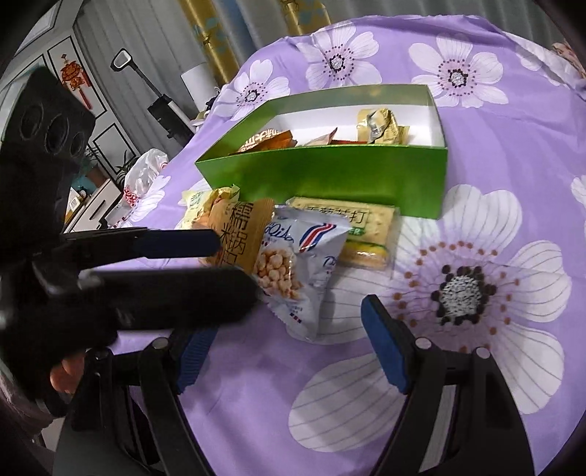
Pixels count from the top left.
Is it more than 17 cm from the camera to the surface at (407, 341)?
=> No.
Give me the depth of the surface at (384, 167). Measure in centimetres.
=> 15.5
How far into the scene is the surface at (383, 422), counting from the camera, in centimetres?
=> 8.8
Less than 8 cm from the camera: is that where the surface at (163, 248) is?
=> No.
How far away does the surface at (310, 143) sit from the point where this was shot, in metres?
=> 0.252
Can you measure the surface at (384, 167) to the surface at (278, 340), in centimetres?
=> 14.9
